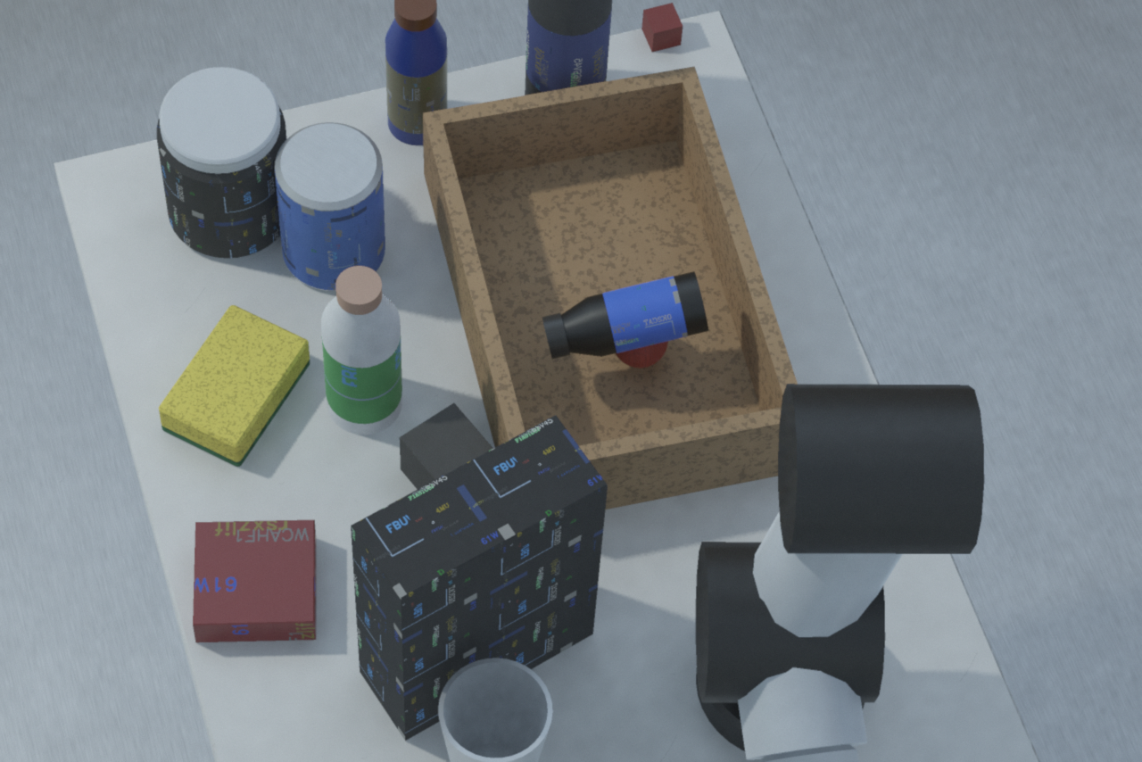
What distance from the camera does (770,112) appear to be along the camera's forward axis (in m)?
3.134

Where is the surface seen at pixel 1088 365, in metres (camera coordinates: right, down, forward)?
(0.533, -0.016, 2.984)

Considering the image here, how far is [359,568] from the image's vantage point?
1.772 metres

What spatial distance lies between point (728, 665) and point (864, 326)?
1498 millimetres

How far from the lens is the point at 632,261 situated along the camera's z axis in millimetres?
2088

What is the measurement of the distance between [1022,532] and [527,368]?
98.2 cm

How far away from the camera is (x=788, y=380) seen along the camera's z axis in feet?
6.420

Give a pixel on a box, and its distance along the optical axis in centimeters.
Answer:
(478, 570), 174.8 centimeters

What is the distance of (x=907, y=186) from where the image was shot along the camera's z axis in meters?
3.090

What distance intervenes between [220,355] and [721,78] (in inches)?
17.65

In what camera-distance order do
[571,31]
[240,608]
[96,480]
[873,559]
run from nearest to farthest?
[873,559]
[240,608]
[571,31]
[96,480]

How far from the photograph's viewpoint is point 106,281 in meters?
2.066

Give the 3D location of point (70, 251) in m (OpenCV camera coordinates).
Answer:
(-0.520, -0.135, 3.010)

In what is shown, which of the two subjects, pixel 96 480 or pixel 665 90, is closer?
pixel 665 90

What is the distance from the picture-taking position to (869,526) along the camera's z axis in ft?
4.755

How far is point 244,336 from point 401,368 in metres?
0.117

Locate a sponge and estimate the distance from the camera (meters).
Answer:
(235, 385), 1.991 meters

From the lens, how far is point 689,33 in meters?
2.199

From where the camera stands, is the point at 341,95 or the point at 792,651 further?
the point at 341,95
